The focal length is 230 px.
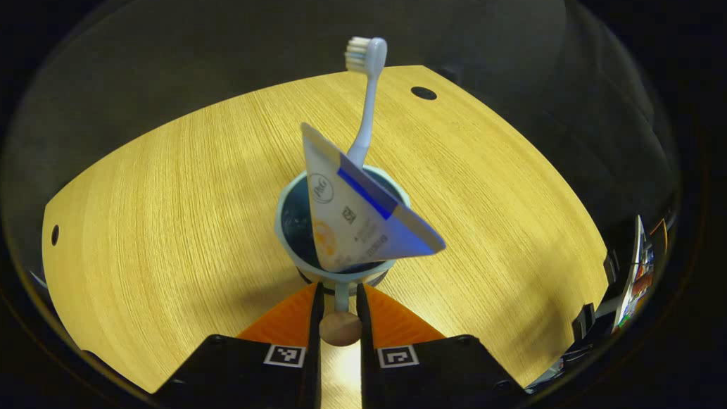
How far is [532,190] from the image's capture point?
325 millimetres

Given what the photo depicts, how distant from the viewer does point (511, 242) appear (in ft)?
0.874

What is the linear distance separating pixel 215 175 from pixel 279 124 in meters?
0.137

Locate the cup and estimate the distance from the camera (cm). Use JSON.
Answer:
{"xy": [341, 276], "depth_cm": 12.4}

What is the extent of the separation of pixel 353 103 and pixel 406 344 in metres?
0.405

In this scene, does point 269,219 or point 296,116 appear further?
point 296,116

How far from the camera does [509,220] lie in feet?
0.928

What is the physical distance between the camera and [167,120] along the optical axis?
0.899ft

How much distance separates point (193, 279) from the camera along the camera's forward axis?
187mm

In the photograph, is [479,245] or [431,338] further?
[479,245]

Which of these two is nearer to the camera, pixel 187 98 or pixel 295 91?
pixel 187 98

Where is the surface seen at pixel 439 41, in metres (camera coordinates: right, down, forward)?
(0.205, -0.446, 0.390)

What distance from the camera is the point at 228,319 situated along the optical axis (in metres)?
0.174

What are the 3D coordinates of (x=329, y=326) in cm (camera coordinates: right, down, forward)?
(-1.6, 7.4, 10.4)

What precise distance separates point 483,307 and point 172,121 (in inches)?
24.16

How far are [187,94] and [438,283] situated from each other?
1.654ft

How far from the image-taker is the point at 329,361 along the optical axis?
0.548ft

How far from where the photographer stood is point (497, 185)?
31.3 centimetres
